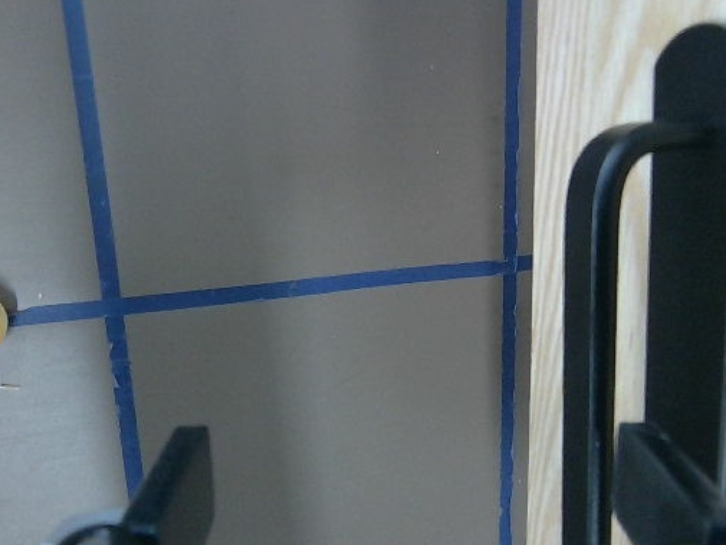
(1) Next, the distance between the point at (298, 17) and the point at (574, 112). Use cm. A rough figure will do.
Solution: 20 centimetres
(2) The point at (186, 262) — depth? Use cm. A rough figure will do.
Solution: 37 centimetres
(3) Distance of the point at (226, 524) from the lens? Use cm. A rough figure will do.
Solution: 41 centimetres
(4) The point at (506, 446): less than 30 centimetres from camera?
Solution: no
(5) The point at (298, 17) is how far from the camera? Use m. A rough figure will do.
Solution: 0.36 metres
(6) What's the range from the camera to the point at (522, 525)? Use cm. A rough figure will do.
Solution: 47 centimetres
